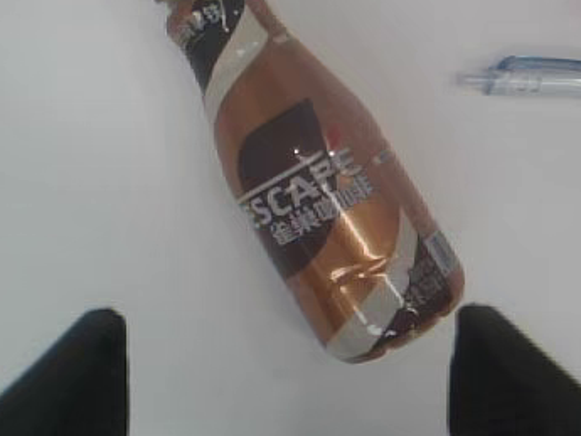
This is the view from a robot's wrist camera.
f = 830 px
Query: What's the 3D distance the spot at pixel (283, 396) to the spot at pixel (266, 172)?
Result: 103 millimeters
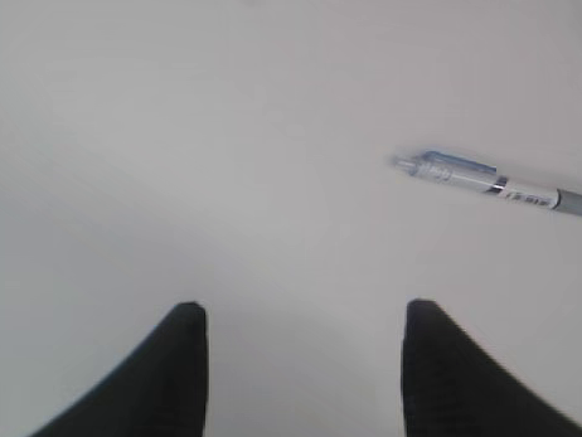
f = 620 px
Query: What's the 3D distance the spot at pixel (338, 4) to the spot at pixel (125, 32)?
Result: 102 millimeters
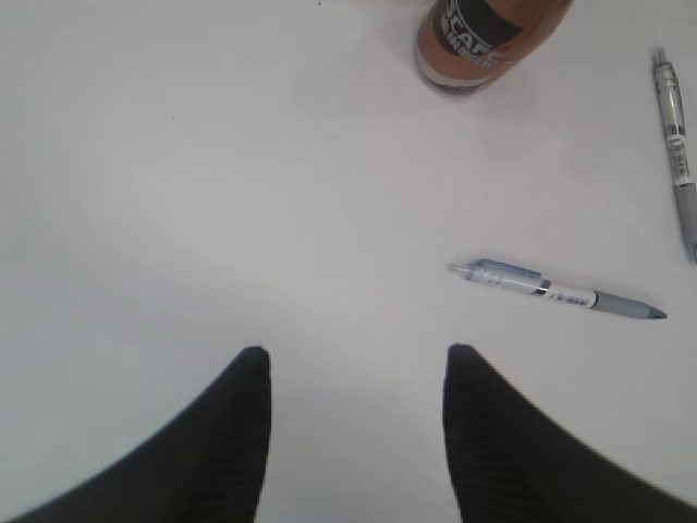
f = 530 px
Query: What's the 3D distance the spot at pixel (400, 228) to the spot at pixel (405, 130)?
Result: 58 millimeters
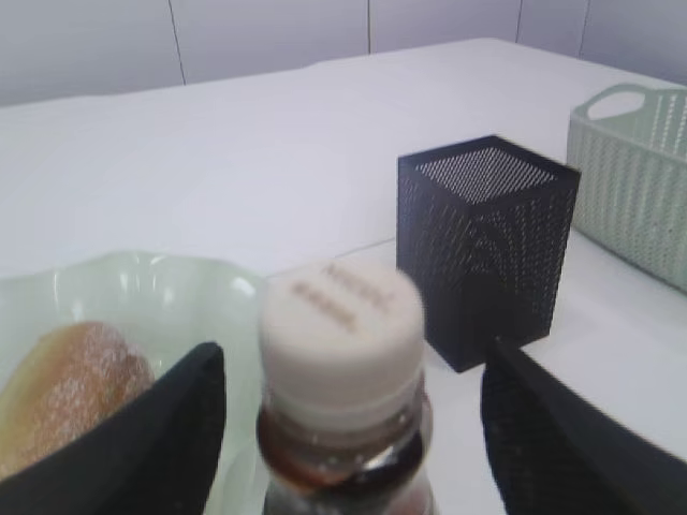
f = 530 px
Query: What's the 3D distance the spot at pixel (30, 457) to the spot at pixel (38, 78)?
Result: 731 millimeters
